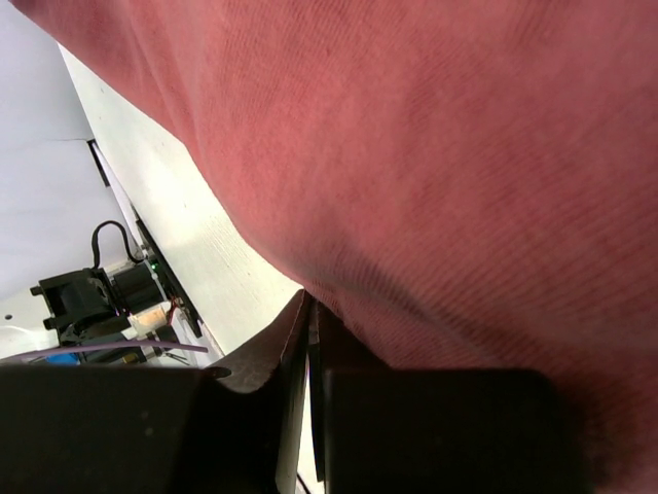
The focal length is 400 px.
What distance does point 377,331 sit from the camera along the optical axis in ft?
0.34

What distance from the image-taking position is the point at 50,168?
0.69 meters

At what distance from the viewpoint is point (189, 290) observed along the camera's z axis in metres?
0.46

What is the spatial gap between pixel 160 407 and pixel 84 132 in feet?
2.62

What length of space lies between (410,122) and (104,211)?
0.86m

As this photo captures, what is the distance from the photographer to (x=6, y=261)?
2.402 ft

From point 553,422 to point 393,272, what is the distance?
47 mm

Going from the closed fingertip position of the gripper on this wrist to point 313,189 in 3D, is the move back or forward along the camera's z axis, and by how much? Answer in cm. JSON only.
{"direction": "back", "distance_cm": 5.6}

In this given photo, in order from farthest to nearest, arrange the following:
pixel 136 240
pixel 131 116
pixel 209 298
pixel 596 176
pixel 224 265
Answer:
1. pixel 136 240
2. pixel 209 298
3. pixel 131 116
4. pixel 224 265
5. pixel 596 176

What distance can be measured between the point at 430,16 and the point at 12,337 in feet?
1.79

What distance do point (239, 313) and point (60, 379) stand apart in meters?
0.26

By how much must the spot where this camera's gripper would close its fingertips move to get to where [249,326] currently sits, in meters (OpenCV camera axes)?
(-0.049, 0.034, 0.128)

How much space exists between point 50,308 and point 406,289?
1.702ft

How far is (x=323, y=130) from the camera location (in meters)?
0.09

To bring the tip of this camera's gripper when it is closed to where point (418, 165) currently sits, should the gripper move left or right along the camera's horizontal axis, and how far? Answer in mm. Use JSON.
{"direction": "right", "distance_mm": 22}

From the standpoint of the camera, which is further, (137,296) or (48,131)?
(48,131)

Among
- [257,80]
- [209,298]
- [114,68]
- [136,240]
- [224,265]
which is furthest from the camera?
[136,240]

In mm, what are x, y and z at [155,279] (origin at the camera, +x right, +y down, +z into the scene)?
(-237, 36, 547)

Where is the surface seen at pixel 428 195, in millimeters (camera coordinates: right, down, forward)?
(17, -10, 68)

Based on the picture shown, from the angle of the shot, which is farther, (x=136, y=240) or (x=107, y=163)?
(x=136, y=240)

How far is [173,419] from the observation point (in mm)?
32

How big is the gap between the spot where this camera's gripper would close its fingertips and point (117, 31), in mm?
134

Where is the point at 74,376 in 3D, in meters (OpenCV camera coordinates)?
(-0.022, 0.011, 0.034)

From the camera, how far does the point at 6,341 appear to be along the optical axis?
1.448ft

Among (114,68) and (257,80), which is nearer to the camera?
(257,80)

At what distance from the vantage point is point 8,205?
0.68 meters

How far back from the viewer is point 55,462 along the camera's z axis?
3.0 cm
